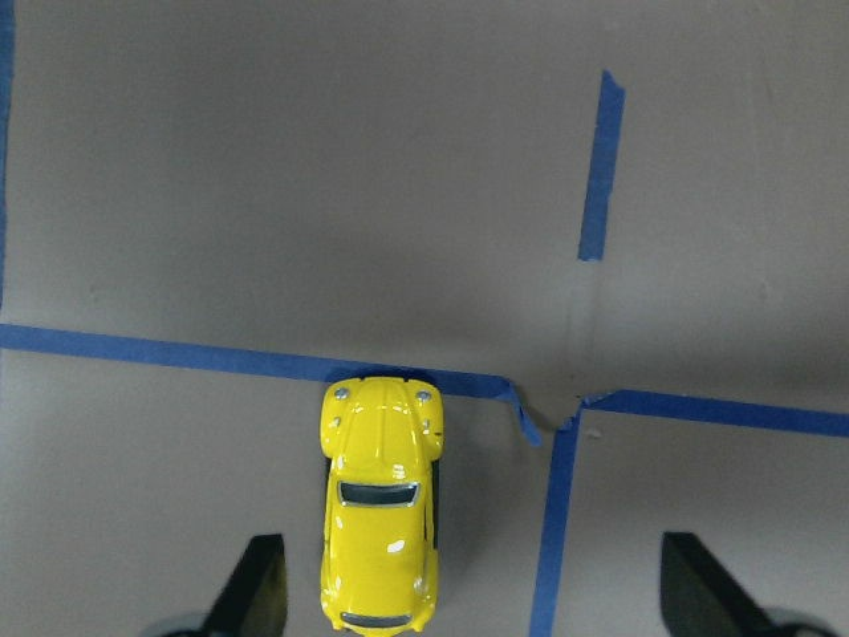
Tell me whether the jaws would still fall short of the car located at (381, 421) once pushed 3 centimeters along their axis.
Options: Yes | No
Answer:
Yes
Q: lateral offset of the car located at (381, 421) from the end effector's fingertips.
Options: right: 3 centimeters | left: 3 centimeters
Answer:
left: 3 centimeters
